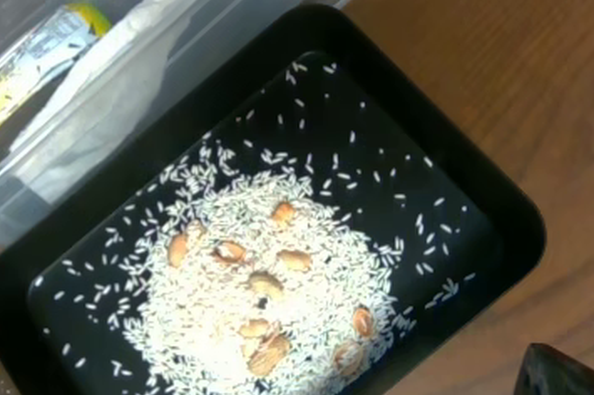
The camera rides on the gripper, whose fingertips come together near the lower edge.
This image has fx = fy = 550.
**Question:** What is the lateral distance, with direction, from the gripper tips to the black tray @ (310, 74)? Roughly is fine. Say it as you would aloud.
**Answer:** four centimetres right

**Question:** Along the approach vector, what's the offset from the TCP to the black tray? Roughly is fine. Say it as you would aloud.
**Answer:** twenty-six centimetres

